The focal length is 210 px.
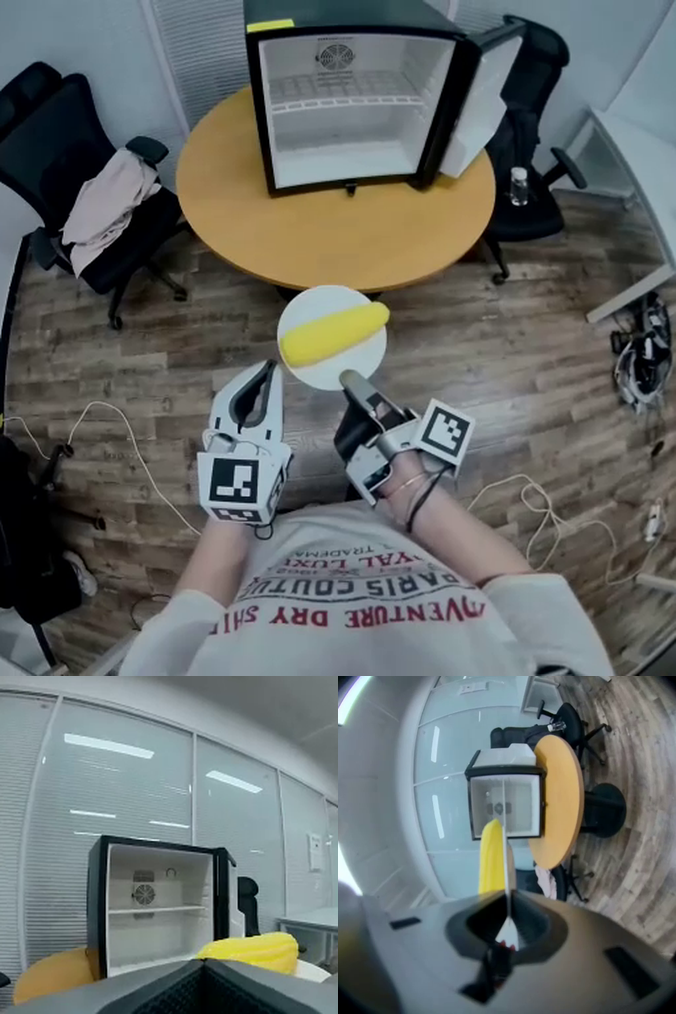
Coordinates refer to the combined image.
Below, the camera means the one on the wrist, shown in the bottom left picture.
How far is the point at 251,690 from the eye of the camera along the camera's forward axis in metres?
2.126

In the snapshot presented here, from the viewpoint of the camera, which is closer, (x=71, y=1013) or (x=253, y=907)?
(x=71, y=1013)

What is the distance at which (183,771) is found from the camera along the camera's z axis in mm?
1524

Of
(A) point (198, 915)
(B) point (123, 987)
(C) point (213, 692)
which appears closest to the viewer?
(B) point (123, 987)

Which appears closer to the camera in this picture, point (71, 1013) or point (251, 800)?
point (71, 1013)

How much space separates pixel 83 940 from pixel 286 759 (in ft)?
8.716

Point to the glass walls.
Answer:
[123, 801]

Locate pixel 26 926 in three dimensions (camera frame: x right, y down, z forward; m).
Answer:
(-0.770, 0.416, 0.976)

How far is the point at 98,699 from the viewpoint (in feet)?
4.373

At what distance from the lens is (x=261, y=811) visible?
5.893 ft

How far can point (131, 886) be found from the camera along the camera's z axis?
781 millimetres

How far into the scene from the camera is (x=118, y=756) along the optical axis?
1343mm

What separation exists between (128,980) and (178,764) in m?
1.581

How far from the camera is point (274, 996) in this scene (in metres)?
0.059

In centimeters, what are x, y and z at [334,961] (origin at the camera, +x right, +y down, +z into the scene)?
(210.0, 150.4, 191.0)

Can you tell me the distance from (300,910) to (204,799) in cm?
153.5

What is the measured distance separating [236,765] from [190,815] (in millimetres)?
742

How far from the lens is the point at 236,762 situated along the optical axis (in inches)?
69.84
